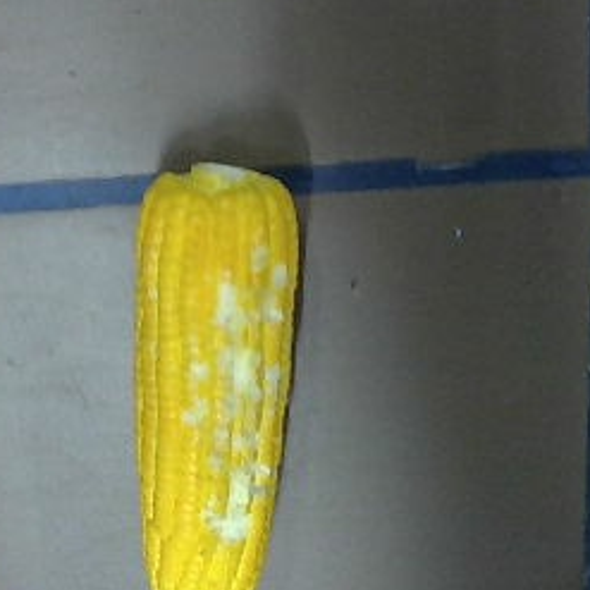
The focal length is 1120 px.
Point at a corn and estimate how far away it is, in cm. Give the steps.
Position in the image: (218, 247)
Edge pixels: (139, 418), (282, 422)
Span in the image = √((282 - 139)² + (422 - 418)²) = 143 px
True span ≈ 4.6 cm
Distance = focal length × true span / span in the image = 1120 × 4.6 / 143 = 36.0 cm
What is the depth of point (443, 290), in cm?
38.7
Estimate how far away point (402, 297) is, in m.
0.388
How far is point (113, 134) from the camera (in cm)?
37.0
